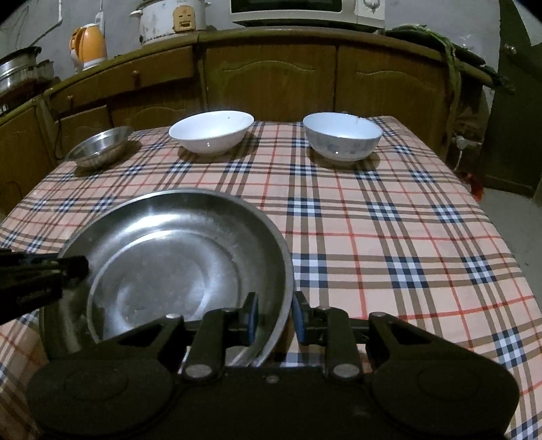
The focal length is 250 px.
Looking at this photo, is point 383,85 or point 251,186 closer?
point 251,186

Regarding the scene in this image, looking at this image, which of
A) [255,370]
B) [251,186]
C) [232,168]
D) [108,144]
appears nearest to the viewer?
[255,370]

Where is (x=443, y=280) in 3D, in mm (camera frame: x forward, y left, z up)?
(208, -171, -44)

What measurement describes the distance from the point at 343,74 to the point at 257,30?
0.863 ft

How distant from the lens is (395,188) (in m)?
0.33

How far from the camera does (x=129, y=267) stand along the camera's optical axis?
199 mm

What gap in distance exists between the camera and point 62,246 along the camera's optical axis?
0.26 meters

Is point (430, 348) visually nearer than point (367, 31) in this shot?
Yes

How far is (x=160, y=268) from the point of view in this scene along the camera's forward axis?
0.20m

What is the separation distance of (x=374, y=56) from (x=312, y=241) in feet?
1.98

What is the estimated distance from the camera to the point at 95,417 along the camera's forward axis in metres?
0.03

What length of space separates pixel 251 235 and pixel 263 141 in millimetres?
310

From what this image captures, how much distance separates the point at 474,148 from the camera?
704 mm

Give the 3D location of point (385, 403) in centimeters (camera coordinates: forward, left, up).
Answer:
(4.1, -2.4, -3.6)

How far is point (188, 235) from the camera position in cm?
22.1

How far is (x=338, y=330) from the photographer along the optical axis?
0.256 ft

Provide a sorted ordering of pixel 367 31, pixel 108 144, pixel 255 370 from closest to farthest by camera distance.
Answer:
1. pixel 255 370
2. pixel 108 144
3. pixel 367 31

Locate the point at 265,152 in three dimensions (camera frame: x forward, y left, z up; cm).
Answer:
(42.3, 1.2, 14.6)

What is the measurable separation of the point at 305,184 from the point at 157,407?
32.9 centimetres

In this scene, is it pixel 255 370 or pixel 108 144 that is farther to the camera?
pixel 108 144

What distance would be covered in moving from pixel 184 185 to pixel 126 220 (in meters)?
0.14

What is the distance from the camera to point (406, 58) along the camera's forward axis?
494mm

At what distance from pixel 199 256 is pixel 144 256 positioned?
54 millimetres
